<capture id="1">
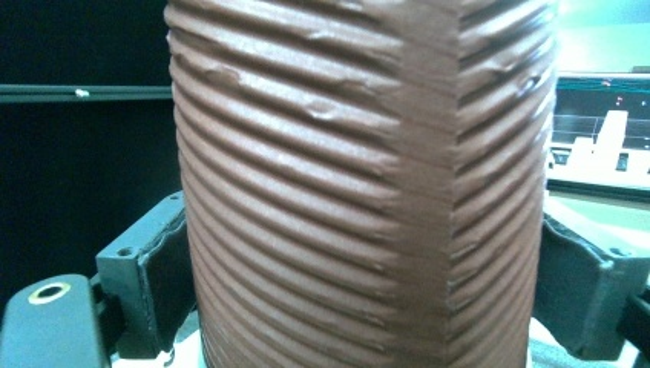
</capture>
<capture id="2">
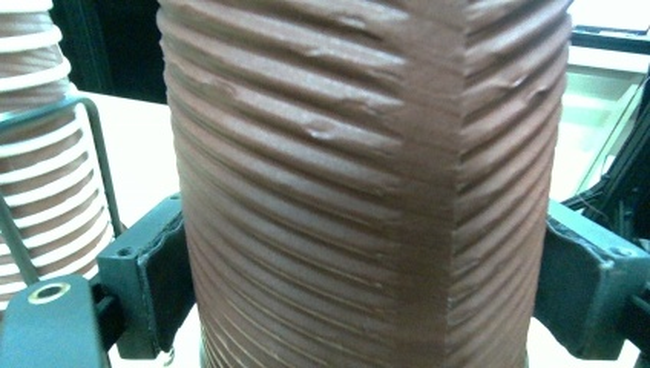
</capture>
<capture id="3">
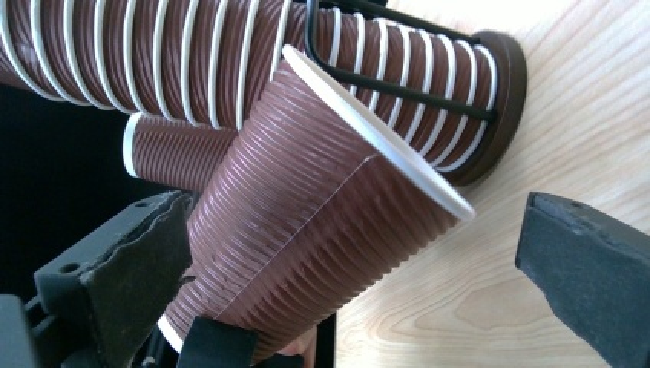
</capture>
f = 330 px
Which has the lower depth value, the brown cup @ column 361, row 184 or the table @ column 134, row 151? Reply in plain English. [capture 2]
The closer one is the brown cup.
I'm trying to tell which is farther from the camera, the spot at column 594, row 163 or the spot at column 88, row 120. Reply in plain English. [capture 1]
I'd go with the spot at column 594, row 163.
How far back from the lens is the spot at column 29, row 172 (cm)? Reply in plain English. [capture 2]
Estimated at 17 centimetres.
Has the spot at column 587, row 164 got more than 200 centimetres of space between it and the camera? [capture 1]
Nope
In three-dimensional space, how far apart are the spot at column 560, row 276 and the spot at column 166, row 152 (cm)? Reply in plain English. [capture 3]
It comes to 26 centimetres.
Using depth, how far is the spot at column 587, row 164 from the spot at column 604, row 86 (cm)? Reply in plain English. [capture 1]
Estimated: 43 centimetres.
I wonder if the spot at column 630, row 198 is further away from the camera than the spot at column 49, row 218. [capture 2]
Yep
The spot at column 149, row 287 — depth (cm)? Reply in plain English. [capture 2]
Depth: 6 centimetres.
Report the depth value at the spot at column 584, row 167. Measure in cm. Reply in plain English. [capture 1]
Roughly 135 centimetres.
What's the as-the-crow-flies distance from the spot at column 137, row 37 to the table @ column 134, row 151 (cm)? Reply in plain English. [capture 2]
Straight line: 129 centimetres.
